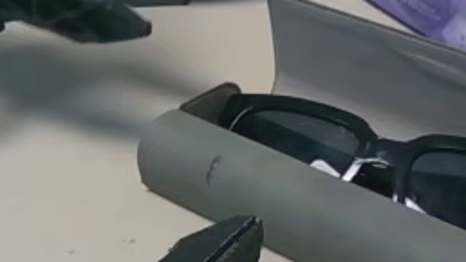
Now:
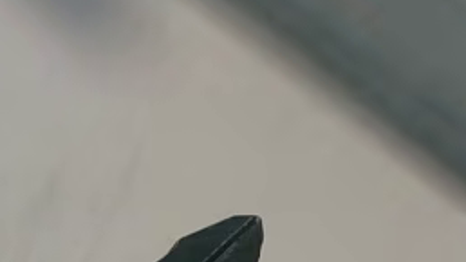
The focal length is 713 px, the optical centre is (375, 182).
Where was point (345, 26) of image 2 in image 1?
[350, 206]
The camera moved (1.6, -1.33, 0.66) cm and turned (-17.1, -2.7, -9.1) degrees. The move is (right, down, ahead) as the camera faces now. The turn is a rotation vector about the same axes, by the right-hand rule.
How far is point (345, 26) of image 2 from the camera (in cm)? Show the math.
Match in image 1: (350, 206)
Lens distortion: small
With the camera's turn undone = (350, 206) rotated by (17.1, 2.7, 9.1) degrees = (397, -12)
Disparity in x = 397 - 345 = 52 px
Pixels from centre = 397 - 375 = 22 px
Depth = (focal length · move right - pixels from centre · move ahead) / disparity = (713 · 1.6 - 22 · 0.66) / 52 = (1140.8 - 14.52) / 52 = 1126.28 / 52 = 21.7 cm
